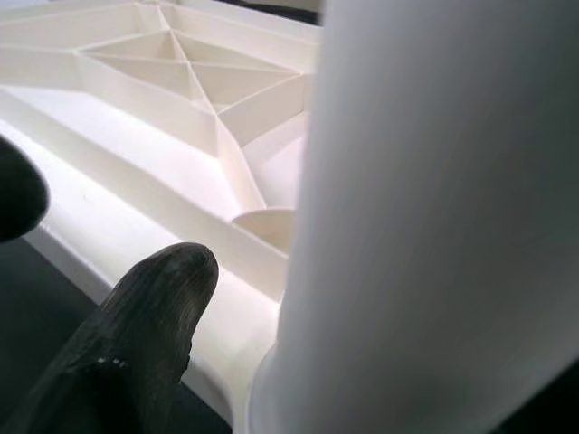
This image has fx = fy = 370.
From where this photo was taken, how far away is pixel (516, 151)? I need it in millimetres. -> 56 mm
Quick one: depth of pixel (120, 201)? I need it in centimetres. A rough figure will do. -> 16 cm
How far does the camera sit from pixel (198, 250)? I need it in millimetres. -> 90 mm
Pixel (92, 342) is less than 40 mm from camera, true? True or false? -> False
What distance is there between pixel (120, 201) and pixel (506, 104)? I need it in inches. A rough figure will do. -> 6 in
